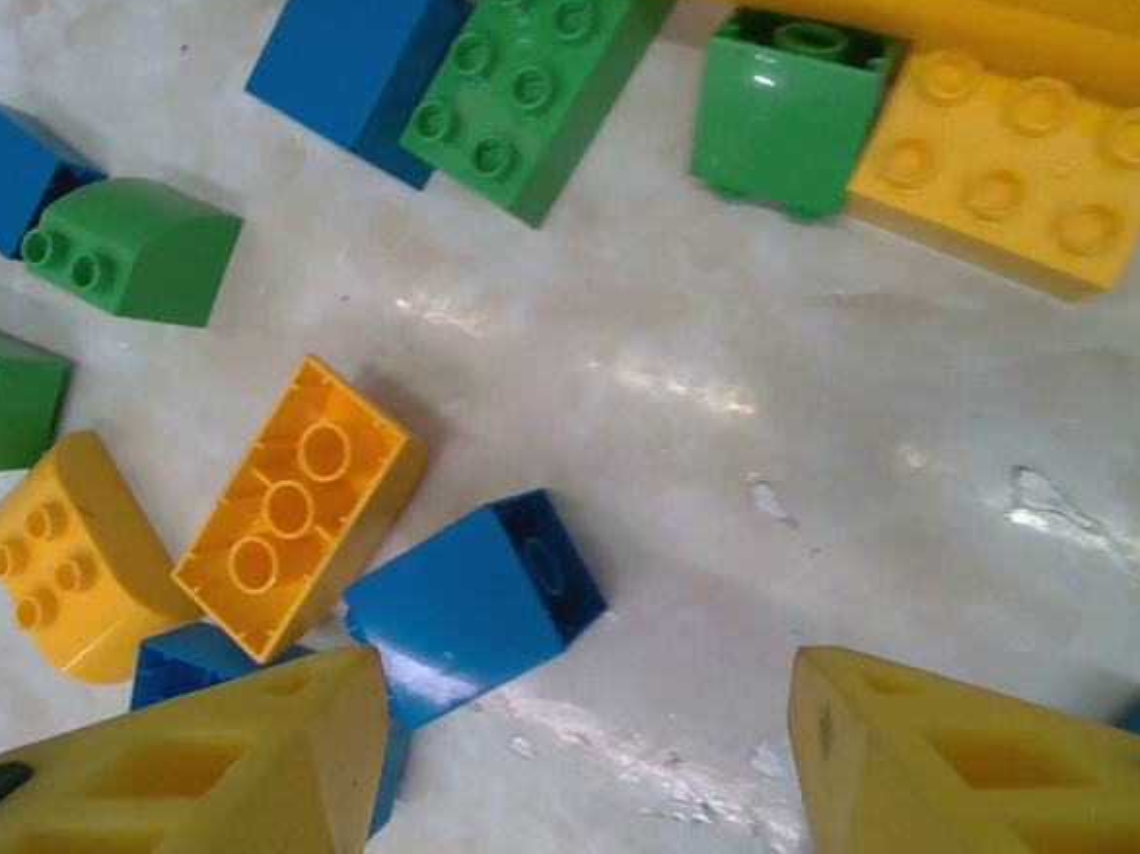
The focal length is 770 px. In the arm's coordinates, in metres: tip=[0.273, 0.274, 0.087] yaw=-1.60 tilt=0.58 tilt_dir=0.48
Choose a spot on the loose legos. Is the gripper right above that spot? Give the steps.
Loose legos: pixel (296, 506)
Spot straight below the gripper: (695, 574)
Gap right in the image ≈ -0.089 m
Gap up in the image ≈ 0.013 m
Image right, in the arm's axes = (cos(yaw), sin(yaw)) = (cos(-1.60), sin(-1.60)) = (-0.029, -1.000)
Image up, in the arm's axes = (-sin(yaw), cos(yaw)) = (1.000, -0.029)
Move = gap right × image right + gap up × image up = -0.089 × (-0.029, -1.000) + 0.013 × (1.000, -0.029) = (0.016, 0.089) m
Goal = tip + move = (0.273, 0.274) + (0.016, 0.089) = (0.289, 0.363) m
Distance to move = √(0.016² + 0.089²) = 0.090 m
Lined up (within 0.02 m)? 0.090 ≥ 0.02, so no
